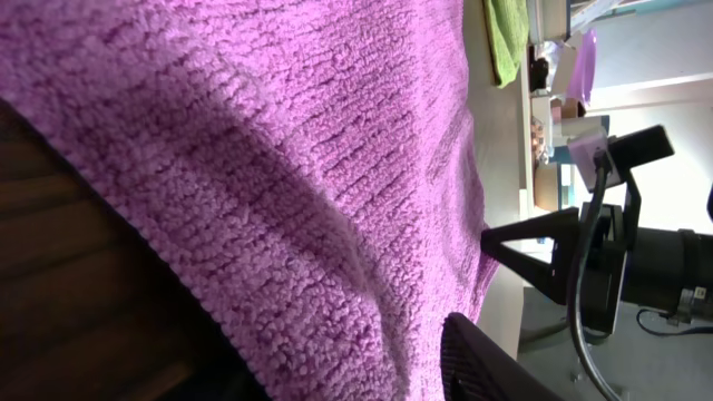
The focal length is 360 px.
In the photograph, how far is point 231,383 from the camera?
61mm

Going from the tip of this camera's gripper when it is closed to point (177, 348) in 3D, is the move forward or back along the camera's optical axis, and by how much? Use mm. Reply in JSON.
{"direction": "back", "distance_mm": 20}

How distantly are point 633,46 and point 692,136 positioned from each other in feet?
2.770

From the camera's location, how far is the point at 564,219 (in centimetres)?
26.3

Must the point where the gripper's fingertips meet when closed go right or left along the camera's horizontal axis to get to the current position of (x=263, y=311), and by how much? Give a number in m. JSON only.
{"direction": "left", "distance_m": 0.020}

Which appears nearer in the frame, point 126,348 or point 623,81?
point 126,348

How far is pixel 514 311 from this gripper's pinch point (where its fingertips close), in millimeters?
693

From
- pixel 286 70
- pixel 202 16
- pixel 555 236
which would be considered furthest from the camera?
pixel 555 236

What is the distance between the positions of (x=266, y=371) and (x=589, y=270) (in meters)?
0.236

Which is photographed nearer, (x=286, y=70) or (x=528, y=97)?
(x=286, y=70)

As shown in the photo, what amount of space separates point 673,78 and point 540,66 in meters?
2.507

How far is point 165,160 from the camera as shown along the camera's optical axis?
0.070 meters

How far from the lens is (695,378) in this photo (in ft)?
8.549

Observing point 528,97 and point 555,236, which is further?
point 528,97

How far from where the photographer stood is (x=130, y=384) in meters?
0.067

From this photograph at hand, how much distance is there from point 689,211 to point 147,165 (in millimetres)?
3914

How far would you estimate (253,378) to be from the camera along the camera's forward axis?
7.1cm

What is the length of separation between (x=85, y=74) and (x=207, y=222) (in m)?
0.033

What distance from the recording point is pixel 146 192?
0.068 metres

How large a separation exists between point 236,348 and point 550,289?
0.866 ft

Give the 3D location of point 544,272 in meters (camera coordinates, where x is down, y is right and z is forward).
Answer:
(0.055, 0.143, 0.279)

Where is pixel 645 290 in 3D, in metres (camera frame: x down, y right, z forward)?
(0.059, 0.189, 0.237)

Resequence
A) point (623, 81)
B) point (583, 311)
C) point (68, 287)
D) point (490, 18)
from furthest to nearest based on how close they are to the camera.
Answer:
point (623, 81)
point (490, 18)
point (583, 311)
point (68, 287)

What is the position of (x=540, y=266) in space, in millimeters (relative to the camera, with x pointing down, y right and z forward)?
(52, 142, 281)

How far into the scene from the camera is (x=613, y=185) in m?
0.239

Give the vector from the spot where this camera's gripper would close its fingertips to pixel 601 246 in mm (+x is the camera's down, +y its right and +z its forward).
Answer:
(-4, 160, 141)

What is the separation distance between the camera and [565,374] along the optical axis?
3201 mm
